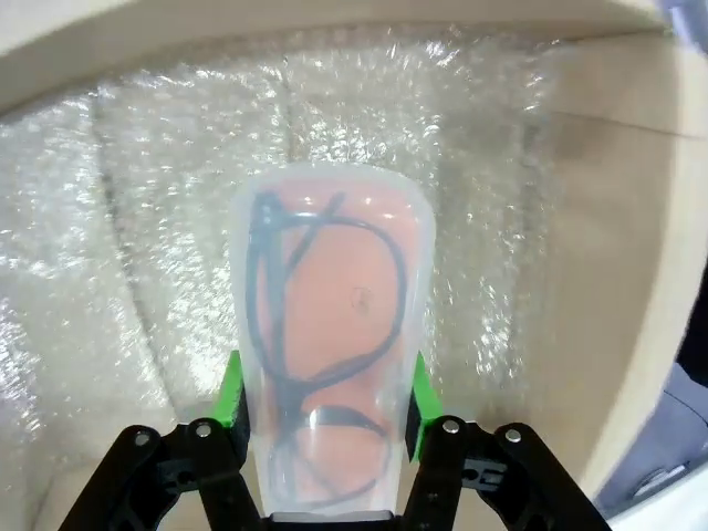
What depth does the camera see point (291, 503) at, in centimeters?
14.2cm
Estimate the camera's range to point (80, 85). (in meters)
0.131m
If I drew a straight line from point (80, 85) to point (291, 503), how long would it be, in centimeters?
19.9cm
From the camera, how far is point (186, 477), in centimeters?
9.8cm
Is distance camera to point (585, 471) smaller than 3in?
No
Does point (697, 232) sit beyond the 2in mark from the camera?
Yes
